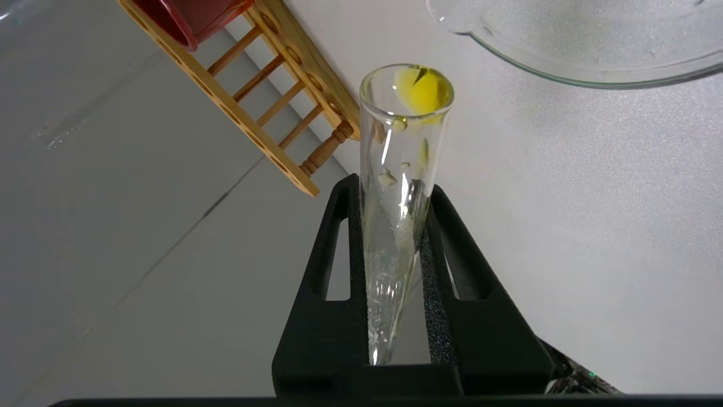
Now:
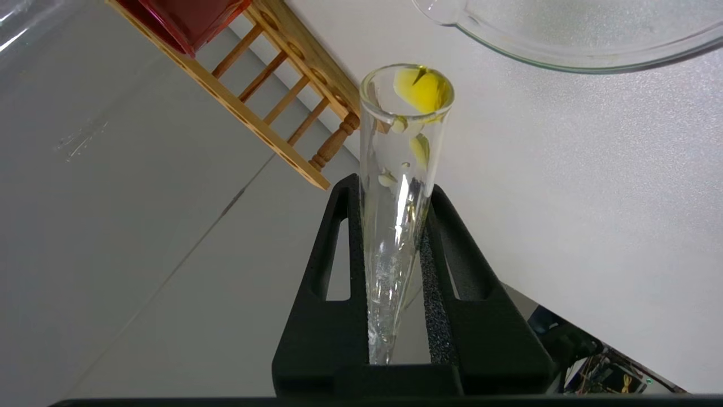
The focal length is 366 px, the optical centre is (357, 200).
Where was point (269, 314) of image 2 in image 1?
[245, 321]
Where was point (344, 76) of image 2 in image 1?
[340, 83]
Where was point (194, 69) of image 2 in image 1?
[190, 64]
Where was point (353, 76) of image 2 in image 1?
[350, 84]
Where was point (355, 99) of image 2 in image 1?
[350, 108]
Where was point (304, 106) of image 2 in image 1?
[296, 113]
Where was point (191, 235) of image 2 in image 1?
[171, 235]
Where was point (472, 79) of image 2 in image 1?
[470, 94]
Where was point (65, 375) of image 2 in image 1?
[21, 378]
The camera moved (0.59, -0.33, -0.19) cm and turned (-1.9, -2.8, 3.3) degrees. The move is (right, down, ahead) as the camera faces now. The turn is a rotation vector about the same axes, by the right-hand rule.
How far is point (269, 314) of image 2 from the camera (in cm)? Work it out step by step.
Same point in image 1: (245, 321)
Lens distortion: small
Corrected for the turn = (245, 321) rotated by (1.9, 2.8, -3.3) degrees = (272, 312)
Parallax in x = 272 − 269 = 3 px, too small to triangulate
Depth ≈ 61.3 cm
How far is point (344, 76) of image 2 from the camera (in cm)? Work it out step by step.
Same point in image 1: (340, 83)
Lens distortion: small
Corrected for the turn = (340, 83) rotated by (1.9, 2.8, -3.3) degrees = (351, 70)
Parallax in x = 351 − 344 = 7 px, too small to triangulate
Depth ≈ 31.5 cm
